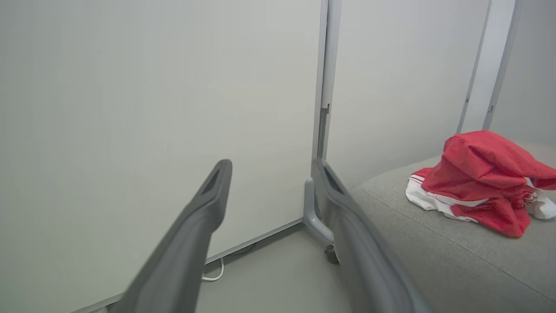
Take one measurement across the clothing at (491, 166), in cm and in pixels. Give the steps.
Real size ≈ 15.9 cm
Endpoints: (474, 221), (501, 136)
Size in the image = √((501 - 474)² + (221 - 136)²) = 89 px
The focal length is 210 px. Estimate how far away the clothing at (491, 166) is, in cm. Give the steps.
Depth = focal length · real size / size in the image = 210 · 15.9 / 89 = 37.5 cm
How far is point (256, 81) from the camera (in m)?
0.569
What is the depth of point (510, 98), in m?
1.119
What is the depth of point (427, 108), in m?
1.112
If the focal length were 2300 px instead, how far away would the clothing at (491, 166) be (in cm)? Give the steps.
Depth = focal length · real size / size in the image = 2300 · 15.9 / 89 = 410.9 cm
